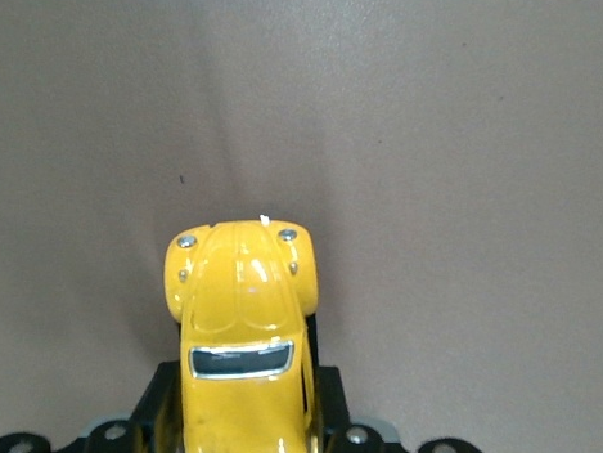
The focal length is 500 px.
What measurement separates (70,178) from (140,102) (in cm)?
3.5

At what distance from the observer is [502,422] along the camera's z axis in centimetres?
18.1

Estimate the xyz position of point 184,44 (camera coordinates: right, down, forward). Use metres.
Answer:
(-0.039, -0.061, 0.164)

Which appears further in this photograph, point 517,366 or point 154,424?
point 517,366

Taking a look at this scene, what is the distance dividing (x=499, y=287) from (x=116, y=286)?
13.3 centimetres

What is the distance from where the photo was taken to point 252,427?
134 millimetres

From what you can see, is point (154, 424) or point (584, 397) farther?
point (584, 397)

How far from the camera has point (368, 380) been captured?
0.177 meters

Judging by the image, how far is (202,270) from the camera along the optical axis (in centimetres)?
13.8

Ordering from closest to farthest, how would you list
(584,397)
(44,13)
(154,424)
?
(154,424)
(44,13)
(584,397)

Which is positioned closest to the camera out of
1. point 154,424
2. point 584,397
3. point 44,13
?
point 154,424

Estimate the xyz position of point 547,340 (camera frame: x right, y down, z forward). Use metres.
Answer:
(0.087, 0.040, 0.179)

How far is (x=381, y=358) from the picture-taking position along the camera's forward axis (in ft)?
0.580

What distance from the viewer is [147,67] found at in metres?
0.164

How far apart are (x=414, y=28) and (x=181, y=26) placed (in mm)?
79

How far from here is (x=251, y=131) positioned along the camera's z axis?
0.168 meters

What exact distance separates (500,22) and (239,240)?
0.116 meters

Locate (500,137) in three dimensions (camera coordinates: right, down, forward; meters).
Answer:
(0.069, -0.031, 0.173)

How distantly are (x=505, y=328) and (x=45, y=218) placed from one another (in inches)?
6.46

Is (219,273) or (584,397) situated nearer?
(219,273)

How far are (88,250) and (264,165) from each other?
6.7 centimetres

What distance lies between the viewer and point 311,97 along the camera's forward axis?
0.551ft

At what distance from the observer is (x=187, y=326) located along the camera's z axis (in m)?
0.137
